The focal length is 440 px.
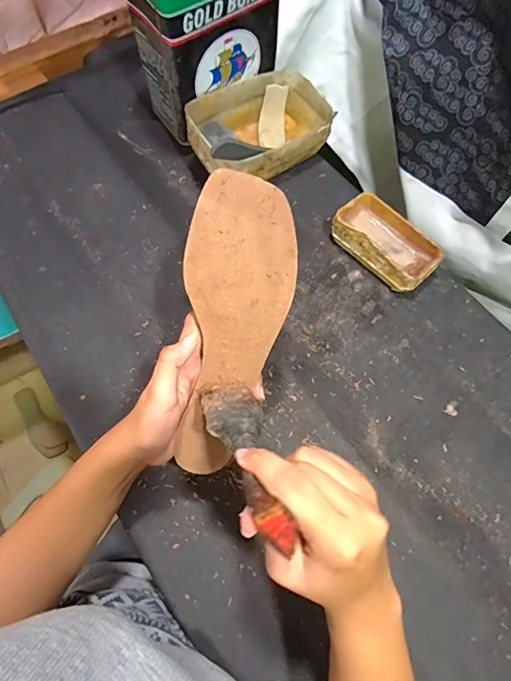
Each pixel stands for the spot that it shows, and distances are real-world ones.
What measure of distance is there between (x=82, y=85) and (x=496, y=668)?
33.68 inches

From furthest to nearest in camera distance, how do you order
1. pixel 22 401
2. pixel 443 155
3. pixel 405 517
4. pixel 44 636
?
pixel 22 401 > pixel 443 155 > pixel 405 517 > pixel 44 636

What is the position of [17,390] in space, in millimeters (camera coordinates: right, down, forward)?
(-722, 149, 1301)

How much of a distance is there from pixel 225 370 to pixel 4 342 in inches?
23.97

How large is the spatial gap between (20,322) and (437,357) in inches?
19.39

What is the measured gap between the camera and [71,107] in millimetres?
599

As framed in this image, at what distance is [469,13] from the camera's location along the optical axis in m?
0.51

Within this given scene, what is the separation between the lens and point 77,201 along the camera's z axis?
56.6 centimetres

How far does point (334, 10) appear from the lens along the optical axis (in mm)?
662

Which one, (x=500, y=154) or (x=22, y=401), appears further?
(x=22, y=401)

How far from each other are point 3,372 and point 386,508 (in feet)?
3.44

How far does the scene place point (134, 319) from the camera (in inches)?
20.11

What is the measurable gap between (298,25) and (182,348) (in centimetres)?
59.8

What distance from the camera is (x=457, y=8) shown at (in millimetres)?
522

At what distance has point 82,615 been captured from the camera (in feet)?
0.87

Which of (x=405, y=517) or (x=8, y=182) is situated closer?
(x=405, y=517)

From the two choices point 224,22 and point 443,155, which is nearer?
point 224,22

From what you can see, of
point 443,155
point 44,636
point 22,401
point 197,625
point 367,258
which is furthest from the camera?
point 22,401

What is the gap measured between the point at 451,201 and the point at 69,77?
615mm

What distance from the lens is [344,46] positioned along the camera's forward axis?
2.303 feet

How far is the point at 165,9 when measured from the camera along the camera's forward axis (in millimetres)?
437

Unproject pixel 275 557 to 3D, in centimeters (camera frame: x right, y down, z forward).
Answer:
(1.1, 12.2, 25.2)

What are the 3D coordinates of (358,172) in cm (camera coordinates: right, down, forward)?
(19.8, -32.7, 83.6)
